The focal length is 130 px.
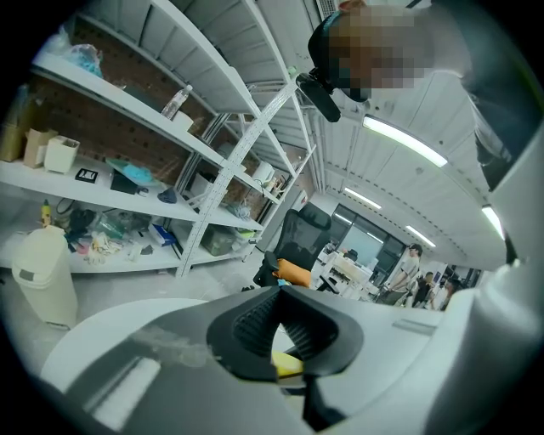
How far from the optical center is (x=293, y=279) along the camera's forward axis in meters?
0.952

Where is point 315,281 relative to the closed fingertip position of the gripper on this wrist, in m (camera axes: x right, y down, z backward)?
(0.781, 1.164, -2.178)

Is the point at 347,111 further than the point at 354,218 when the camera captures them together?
No

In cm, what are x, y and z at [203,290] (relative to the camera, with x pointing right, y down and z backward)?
(-59.2, 59.5, -89.9)

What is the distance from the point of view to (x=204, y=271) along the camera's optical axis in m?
1.106

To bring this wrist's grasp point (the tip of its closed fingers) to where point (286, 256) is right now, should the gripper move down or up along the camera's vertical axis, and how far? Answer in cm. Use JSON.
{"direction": "down", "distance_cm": 26.5}

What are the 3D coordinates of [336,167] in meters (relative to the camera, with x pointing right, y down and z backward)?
(1.665, -1.411, -3.170)

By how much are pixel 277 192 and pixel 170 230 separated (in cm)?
130.2

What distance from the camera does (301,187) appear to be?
3717 mm

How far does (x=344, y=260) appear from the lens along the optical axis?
6.862 feet

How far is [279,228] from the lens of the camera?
234.8cm

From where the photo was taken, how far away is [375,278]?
3768 millimetres

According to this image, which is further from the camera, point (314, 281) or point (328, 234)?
point (314, 281)

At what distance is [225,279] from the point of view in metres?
1.184

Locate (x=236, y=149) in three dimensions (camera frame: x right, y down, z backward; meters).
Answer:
(-0.253, -0.458, -0.764)

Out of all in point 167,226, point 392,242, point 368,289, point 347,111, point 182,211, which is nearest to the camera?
point 182,211

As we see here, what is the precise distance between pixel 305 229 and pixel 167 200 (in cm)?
106.8

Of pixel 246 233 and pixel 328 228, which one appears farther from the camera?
pixel 246 233

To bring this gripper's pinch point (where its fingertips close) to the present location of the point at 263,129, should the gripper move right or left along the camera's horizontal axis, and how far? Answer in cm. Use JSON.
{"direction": "left", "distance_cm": 9.7}

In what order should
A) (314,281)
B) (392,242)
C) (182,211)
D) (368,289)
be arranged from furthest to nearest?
(392,242)
(368,289)
(314,281)
(182,211)

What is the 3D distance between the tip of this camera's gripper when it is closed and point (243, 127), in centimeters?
103.2

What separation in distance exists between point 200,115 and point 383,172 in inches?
128.10

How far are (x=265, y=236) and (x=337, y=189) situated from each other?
11.377 feet

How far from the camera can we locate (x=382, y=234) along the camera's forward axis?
3995 mm

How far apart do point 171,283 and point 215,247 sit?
0.495 m

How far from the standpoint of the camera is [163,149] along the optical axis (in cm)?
81.2

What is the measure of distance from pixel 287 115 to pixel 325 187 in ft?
13.182
